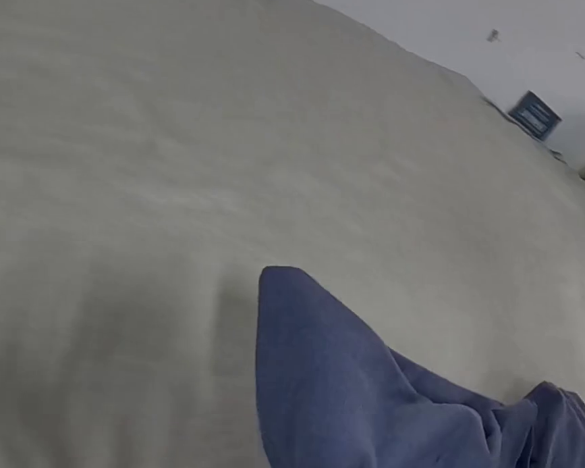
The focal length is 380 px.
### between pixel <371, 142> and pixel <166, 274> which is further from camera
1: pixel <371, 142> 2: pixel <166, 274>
1: pixel <371, 142>

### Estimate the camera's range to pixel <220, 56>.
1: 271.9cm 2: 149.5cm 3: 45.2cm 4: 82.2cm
3: 45.2cm

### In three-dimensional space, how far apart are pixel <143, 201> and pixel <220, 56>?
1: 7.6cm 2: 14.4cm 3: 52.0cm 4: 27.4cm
4: 27.4cm

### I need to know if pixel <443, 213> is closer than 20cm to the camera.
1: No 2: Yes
1: No

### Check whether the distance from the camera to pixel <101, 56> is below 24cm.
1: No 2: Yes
1: No

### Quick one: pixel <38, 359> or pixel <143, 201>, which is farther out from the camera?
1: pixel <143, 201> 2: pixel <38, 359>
1: pixel <143, 201>

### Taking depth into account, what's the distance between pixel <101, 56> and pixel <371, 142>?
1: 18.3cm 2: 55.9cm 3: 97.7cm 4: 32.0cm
4: 32.0cm

